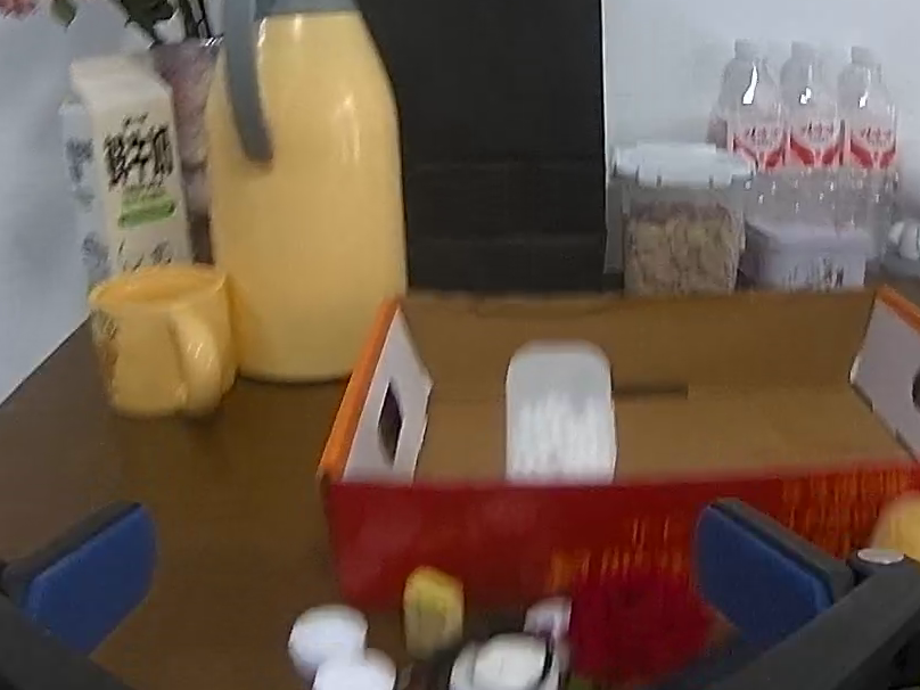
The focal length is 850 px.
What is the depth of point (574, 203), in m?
0.696
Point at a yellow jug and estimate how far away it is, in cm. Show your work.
Position in the image: (309, 238)
Edge pixels: (210, 157), (399, 147)
Apparent size = √((399 - 210)² + (157 - 147)²) = 189 px
Actual size ≈ 13.0 cm
Depth = focal length × actual size / apparent size = 850 × 13.0 / 189 = 58.5 cm
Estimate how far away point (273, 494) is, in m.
0.447
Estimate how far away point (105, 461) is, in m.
0.485
